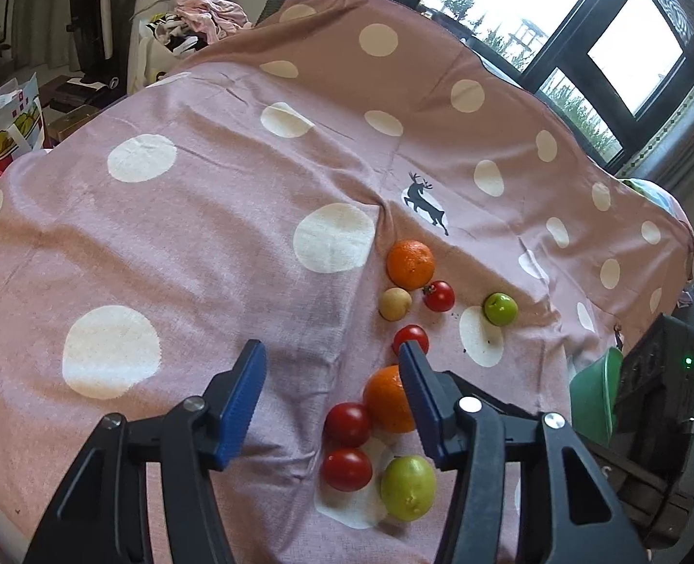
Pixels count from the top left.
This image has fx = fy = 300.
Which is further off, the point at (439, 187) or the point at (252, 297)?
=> the point at (439, 187)
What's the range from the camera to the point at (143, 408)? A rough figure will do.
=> around 121 millimeters
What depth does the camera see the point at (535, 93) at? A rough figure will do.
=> around 867 millimeters
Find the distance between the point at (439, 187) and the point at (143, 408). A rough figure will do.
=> around 408 millimeters
